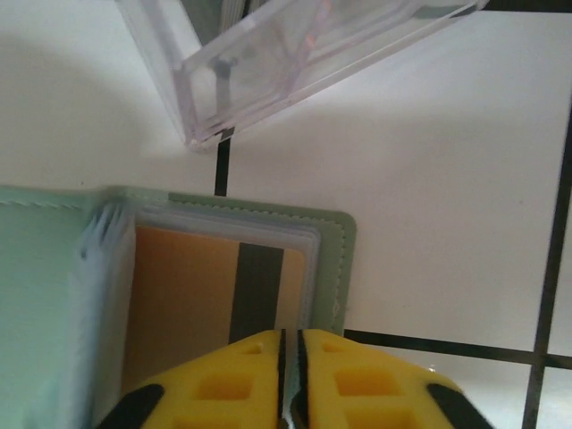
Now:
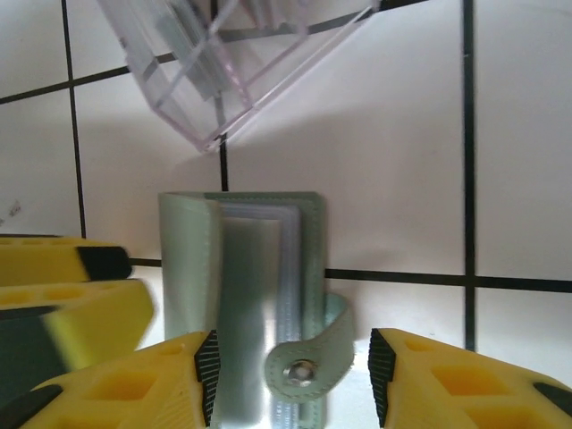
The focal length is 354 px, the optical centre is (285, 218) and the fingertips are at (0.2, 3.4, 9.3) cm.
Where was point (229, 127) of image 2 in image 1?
[237, 117]
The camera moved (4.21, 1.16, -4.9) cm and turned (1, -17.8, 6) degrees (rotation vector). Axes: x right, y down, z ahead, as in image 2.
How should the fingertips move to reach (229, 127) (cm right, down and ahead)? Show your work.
In image 1: (237, 117)
Lens distortion: small
Corrected for the turn = (237, 117) rotated by (-1, 17.8, -6) degrees = (338, 123)
Parallax in x = 338 − 229 = 109 px
Pixels from centre = 338 − 285 = 53 px
Depth = (focal length × move right − pixels from centre × move ahead) / parallax = (354 × 4.21 − 53 × (-4.9)) / 109 = (1490.34 − (-259.7)) / 109 = 1750.04 / 109 = 16.1 cm
Right of the camera = (x − centre x) × depth / focal length = (229 − 285) × 16.1 / 354 = -2.5 cm
Down from the camera = (y − centre y) × depth / focal length = (127 − 218) × 16.1 / 354 = -4.1 cm
Offset = (right, down, depth) − fingertips = (-2.5, -4.1, 16.1) − (0.2, 3.4, 9.3) = (-2.7, -7.5, 6.8) cm
Between the fingers? no
